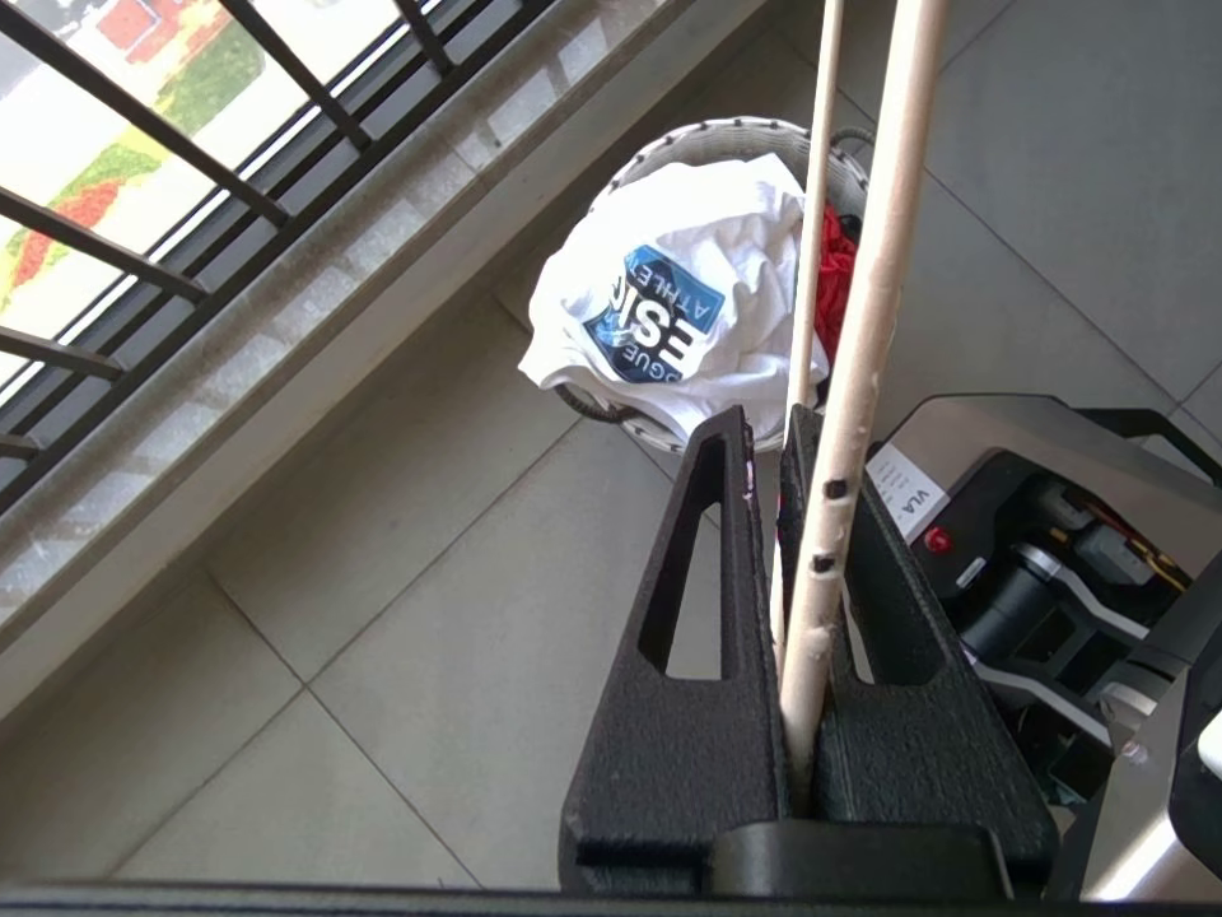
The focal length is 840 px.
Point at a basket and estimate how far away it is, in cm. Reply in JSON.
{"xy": [733, 138], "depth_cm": 91.9}
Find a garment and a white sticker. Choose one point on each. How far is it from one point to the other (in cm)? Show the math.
Garment: at (660, 310), depth ≈ 81.9 cm
White sticker: at (914, 498), depth ≈ 95.2 cm
Offset in the image plane ≈ 34.3 cm
Depth offset = 95.2 - 81.9 = 13.3 cm
Total distance = √(offset in the image plane² + depth offset²) = √(34.3² + 13.3²) = 36.8 cm
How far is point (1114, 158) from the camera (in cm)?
122.2
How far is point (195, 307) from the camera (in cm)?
92.3
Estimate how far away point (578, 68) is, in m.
0.991
